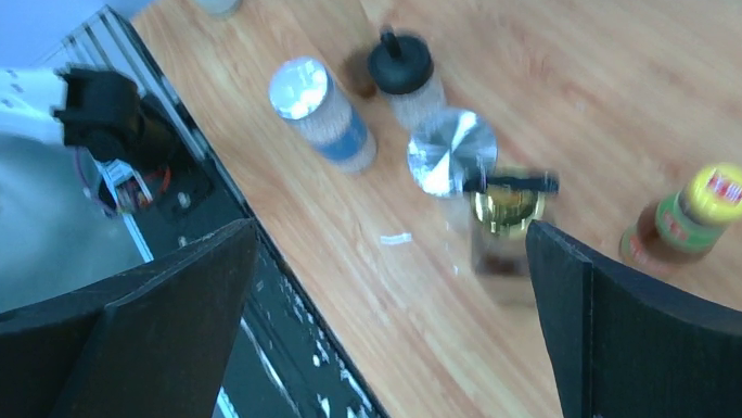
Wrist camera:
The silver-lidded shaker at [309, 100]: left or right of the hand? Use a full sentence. Relative to my fingers, the silver-lidded shaker at [309, 100] is on my left.
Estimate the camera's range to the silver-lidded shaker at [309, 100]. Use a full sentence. The silver-lidded shaker at [309, 100] appears at a camera distance of 0.402 meters.
